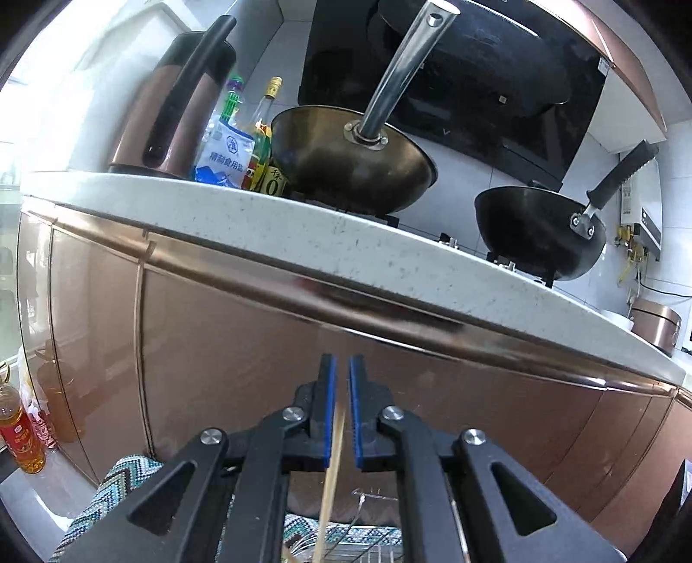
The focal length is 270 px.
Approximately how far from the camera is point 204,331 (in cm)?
20.8

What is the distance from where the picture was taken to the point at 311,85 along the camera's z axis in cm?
60.1

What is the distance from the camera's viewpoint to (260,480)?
0.051 meters

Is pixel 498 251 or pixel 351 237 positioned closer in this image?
pixel 351 237

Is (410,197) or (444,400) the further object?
(410,197)

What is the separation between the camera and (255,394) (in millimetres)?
215

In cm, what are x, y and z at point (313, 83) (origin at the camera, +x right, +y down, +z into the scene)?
(-8.5, -60.5, 59.6)

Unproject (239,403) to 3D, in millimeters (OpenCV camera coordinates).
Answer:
(-95, 103, 218)

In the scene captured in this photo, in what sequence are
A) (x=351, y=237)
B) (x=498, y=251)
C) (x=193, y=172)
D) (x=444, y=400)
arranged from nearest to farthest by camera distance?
1. (x=351, y=237)
2. (x=444, y=400)
3. (x=193, y=172)
4. (x=498, y=251)

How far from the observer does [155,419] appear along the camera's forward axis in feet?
0.765

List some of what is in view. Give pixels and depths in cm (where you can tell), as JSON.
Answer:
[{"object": "kettle", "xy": [173, 108], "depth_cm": 22.3}, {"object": "black wok", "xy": [541, 230], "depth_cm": 35.9}, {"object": "brass wok", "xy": [350, 165], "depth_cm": 37.2}, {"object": "wooden chopstick", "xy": [334, 459]}, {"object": "wire rack", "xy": [359, 546]}]

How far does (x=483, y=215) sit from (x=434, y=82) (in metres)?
0.429

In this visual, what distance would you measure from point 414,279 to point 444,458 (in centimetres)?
13.6

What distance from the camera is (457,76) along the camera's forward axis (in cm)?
47.9

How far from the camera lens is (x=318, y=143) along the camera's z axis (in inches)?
14.07

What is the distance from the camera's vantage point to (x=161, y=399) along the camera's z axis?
0.742 ft

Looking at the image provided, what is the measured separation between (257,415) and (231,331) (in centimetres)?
8.4

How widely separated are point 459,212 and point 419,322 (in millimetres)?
671
